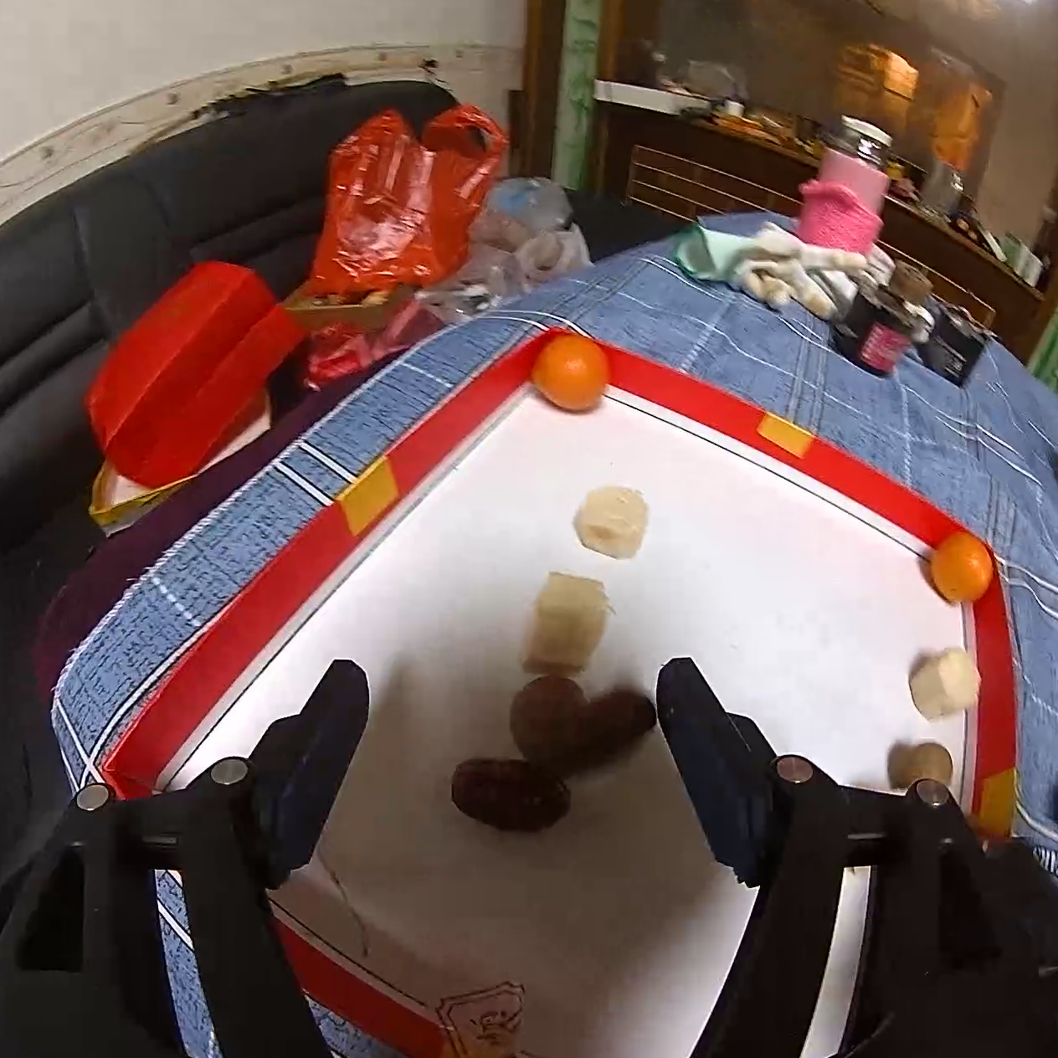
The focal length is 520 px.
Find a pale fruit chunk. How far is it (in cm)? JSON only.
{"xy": [613, 515], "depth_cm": 17.9}
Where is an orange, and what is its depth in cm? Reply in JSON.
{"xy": [571, 372], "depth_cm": 22.1}
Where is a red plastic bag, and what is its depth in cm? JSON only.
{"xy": [403, 197], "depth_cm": 65.3}
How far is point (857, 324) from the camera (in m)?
0.300
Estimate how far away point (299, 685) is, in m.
0.146
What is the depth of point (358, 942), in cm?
10.0
